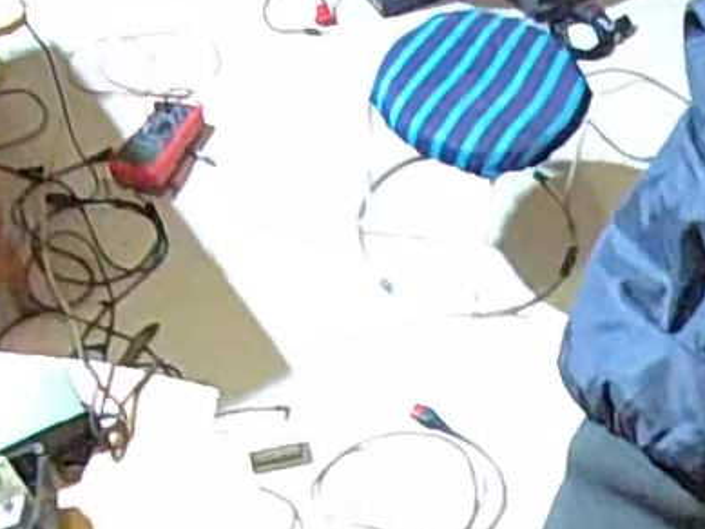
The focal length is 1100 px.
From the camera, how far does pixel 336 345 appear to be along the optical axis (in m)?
1.59

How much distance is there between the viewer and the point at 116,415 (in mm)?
1162

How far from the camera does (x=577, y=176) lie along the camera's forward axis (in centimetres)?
180.3

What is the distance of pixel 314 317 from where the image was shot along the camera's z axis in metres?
1.61

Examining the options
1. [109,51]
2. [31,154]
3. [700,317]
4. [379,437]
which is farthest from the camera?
[109,51]

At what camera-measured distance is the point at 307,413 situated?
1.49 meters

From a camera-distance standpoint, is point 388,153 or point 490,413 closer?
point 490,413

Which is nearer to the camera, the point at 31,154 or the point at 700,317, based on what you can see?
the point at 700,317

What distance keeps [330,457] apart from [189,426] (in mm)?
274

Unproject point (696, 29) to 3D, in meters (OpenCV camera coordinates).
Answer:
(0.129, -0.088, 0.405)

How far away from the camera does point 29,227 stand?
62.04 inches

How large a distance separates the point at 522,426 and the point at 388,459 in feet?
0.62

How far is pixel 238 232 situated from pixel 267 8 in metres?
0.47

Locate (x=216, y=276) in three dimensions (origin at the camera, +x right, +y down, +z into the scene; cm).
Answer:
(-20.3, 1.7, 165.7)

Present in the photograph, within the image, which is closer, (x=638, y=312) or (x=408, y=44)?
(x=638, y=312)

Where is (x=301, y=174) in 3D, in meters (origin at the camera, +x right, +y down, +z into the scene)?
(-0.082, -0.146, 1.786)

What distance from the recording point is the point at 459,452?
147.2cm

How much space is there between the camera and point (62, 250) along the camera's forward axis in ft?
5.23

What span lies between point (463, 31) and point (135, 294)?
60.2cm

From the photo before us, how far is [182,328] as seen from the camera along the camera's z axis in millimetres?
1579

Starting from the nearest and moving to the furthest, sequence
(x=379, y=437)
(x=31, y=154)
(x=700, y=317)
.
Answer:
(x=700, y=317) → (x=379, y=437) → (x=31, y=154)

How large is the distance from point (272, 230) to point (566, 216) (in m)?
0.47

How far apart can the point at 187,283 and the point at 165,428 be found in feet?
1.50
